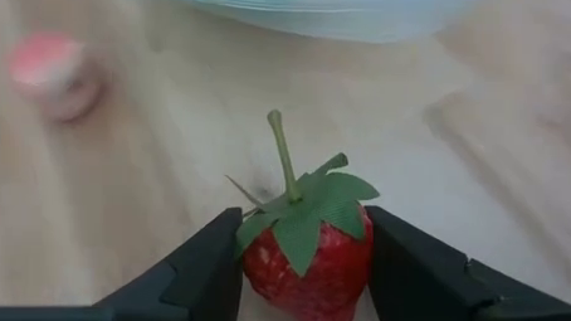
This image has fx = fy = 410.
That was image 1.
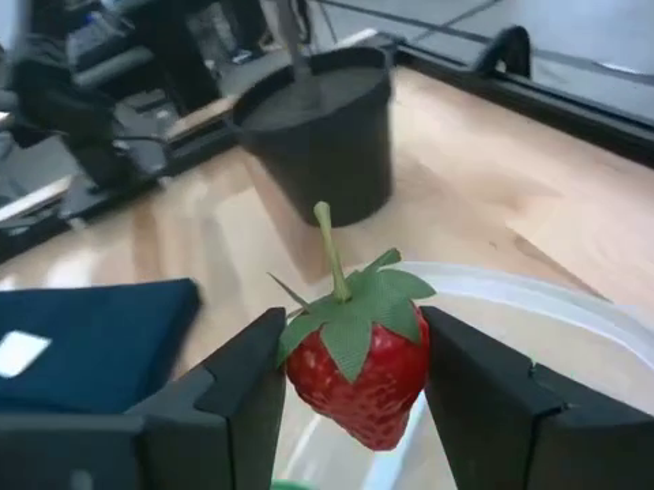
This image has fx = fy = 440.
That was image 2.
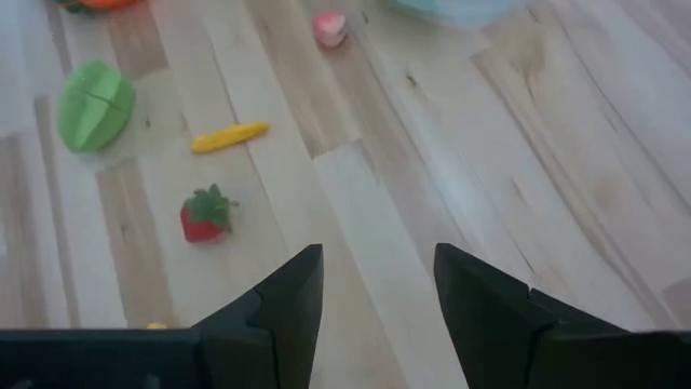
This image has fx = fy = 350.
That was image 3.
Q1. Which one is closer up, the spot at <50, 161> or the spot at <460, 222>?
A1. The spot at <460, 222>

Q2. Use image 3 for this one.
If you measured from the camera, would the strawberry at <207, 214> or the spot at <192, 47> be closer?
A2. The strawberry at <207, 214>

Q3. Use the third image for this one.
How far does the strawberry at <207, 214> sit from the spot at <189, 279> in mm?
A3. About 58 millimetres

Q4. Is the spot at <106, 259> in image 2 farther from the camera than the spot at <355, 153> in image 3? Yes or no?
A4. Yes

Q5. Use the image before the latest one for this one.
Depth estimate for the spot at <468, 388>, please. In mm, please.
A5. About 79 millimetres

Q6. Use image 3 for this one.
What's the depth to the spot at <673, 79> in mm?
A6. About 268 millimetres

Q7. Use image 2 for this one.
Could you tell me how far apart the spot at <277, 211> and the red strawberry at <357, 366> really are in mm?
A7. About 307 millimetres

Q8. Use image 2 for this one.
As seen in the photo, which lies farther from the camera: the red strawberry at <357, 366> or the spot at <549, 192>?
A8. The spot at <549, 192>

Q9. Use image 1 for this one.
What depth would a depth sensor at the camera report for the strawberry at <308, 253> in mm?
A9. About 89 millimetres

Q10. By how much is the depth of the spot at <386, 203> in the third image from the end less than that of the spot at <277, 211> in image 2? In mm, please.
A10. 267 millimetres

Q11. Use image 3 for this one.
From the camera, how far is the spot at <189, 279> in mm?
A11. About 267 millimetres

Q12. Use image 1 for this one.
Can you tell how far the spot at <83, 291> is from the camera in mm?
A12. About 118 millimetres

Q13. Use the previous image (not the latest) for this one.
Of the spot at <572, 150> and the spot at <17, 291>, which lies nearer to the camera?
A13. The spot at <572, 150>

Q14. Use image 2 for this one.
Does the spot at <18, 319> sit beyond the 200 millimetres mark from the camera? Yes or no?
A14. Yes

